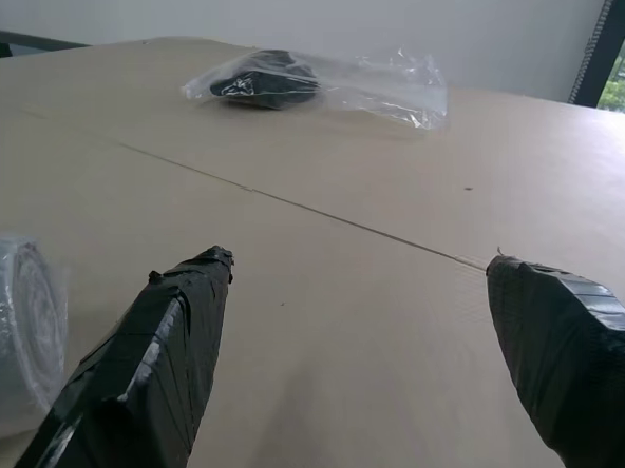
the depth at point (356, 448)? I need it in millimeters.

Approximately 123 mm.

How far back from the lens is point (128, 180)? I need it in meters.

0.266 m or so.

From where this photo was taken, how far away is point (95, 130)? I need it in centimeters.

It's roughly 33.7 cm from the lens.

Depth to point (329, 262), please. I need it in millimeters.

Its depth is about 202 mm.

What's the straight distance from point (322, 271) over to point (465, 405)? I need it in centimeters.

Just about 8.5 cm.

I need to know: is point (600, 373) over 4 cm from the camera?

Yep.

